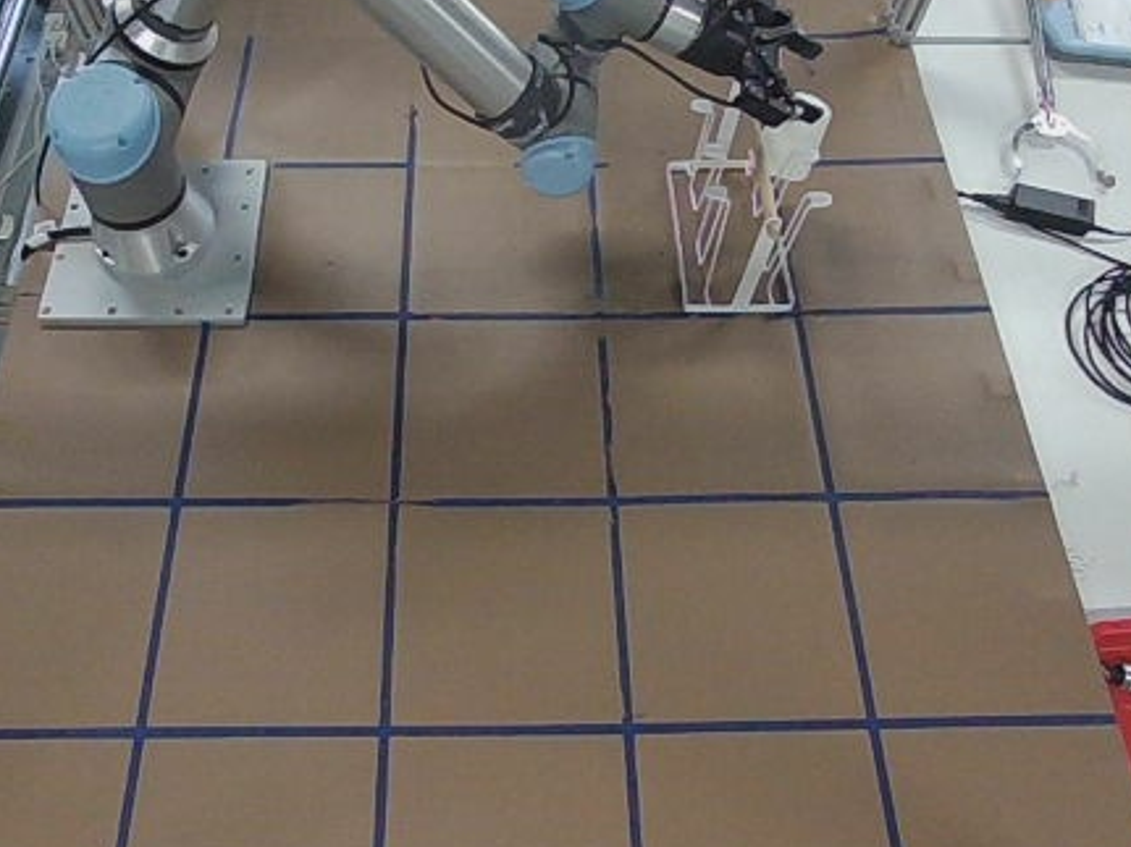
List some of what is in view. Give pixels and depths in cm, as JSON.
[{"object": "teach pendant tablet", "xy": [1100, 1], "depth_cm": 152.2}, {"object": "white wire cup rack", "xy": [730, 258], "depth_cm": 120.7}, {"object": "black power brick", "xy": [1056, 208], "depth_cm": 133.1}]
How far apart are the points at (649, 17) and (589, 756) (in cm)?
73.6
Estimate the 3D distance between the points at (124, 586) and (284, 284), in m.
0.41
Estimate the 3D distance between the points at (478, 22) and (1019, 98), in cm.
97.9
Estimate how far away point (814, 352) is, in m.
1.15
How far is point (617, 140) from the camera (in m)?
1.31
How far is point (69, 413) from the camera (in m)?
1.12
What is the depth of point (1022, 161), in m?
1.39
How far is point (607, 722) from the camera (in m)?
0.95
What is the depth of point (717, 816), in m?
0.91
